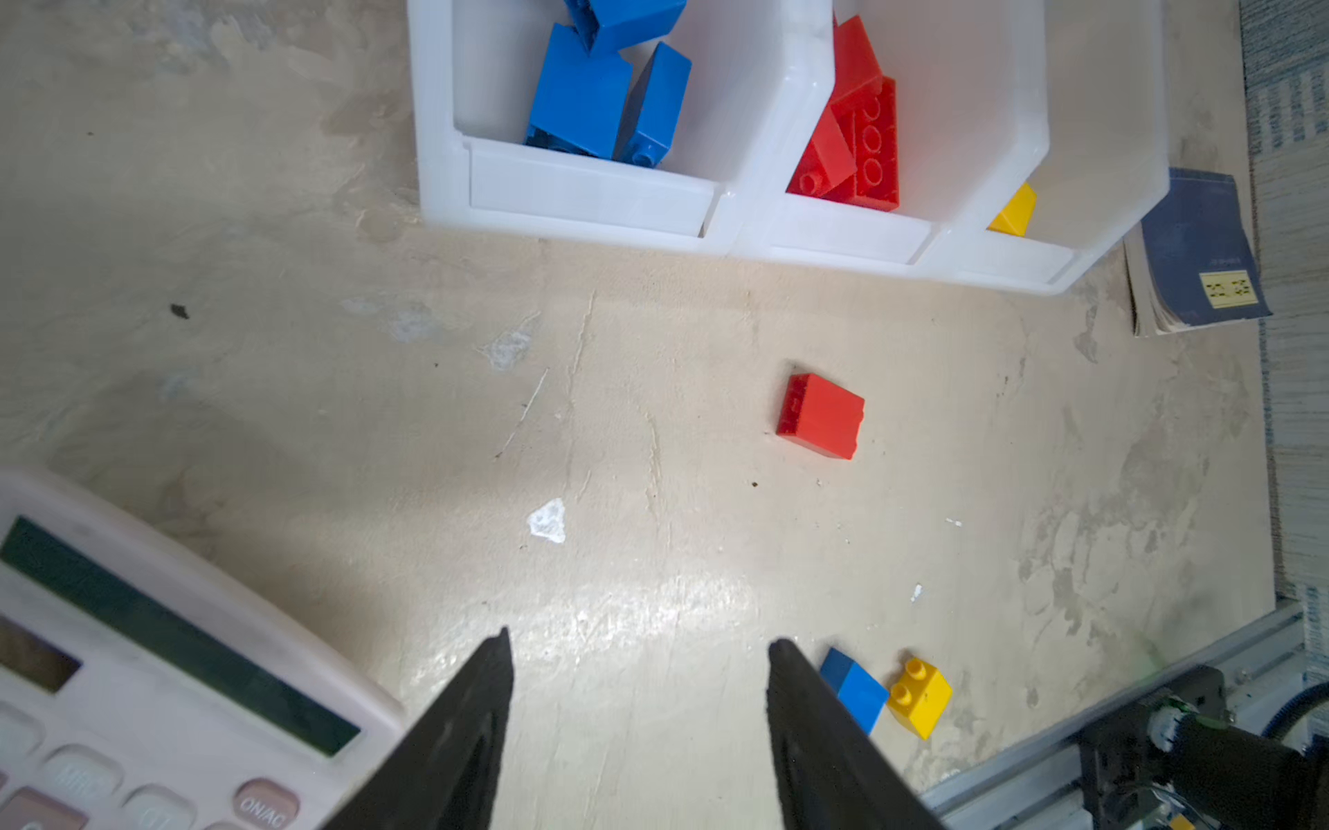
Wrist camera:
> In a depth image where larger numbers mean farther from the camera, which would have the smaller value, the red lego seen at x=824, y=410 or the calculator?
The calculator.
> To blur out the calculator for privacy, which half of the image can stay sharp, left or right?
Right.
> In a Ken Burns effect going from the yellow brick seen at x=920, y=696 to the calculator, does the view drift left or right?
Left.
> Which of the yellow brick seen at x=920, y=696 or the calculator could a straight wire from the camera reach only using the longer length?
The yellow brick.
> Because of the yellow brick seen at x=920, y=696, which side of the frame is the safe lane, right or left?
Left.
